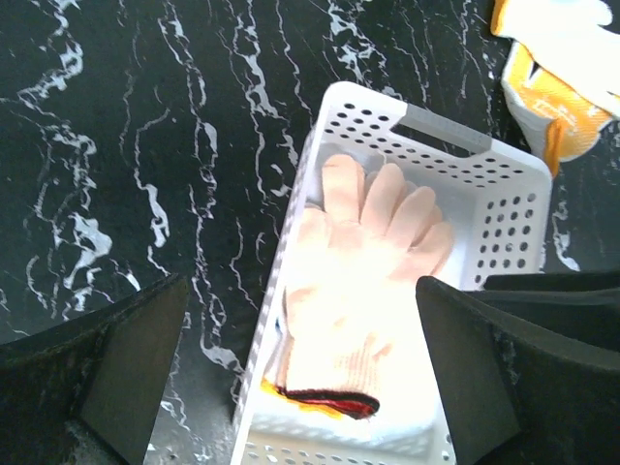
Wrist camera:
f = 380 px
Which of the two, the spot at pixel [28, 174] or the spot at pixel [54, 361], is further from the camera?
The spot at pixel [28, 174].
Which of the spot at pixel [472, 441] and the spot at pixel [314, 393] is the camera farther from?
The spot at pixel [314, 393].
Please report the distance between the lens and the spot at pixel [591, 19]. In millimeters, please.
About 458 mm.
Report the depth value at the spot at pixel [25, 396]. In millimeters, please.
About 65 mm.
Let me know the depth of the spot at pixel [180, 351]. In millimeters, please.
About 310 mm.
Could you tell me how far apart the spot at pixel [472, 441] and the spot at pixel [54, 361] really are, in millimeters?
About 103 mm.
